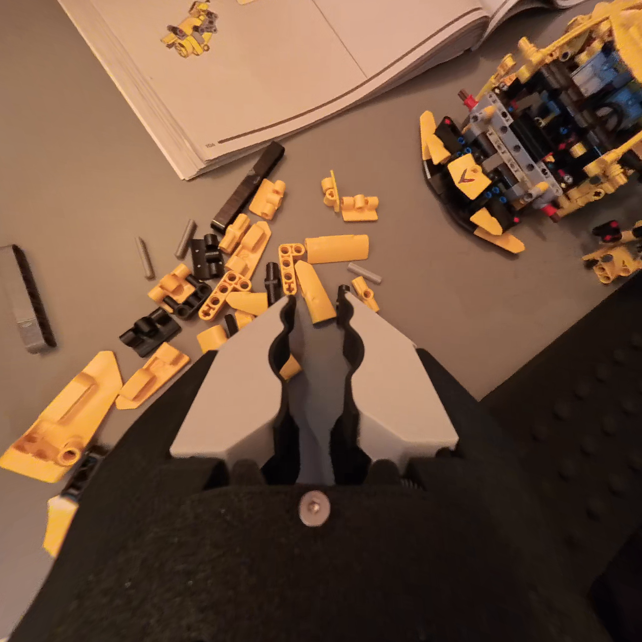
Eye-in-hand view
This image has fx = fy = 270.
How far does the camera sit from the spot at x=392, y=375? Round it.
about 8 cm
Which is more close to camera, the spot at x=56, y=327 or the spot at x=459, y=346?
the spot at x=56, y=327
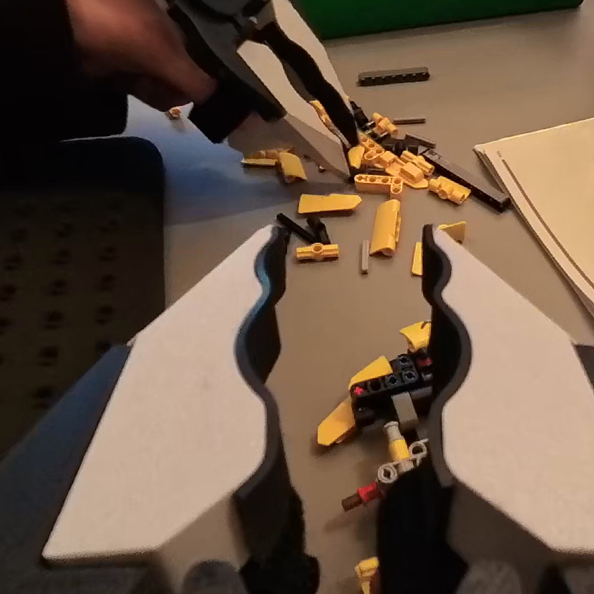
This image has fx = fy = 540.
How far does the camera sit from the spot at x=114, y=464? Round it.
about 8 cm
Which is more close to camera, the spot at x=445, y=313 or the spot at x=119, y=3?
the spot at x=445, y=313
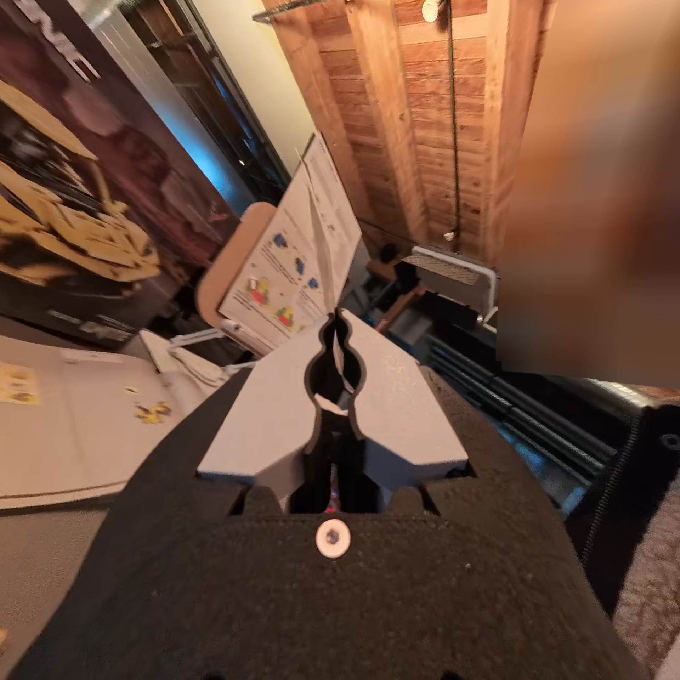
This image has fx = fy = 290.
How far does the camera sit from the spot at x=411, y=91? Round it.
about 287 cm
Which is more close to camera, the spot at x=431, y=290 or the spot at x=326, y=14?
the spot at x=431, y=290
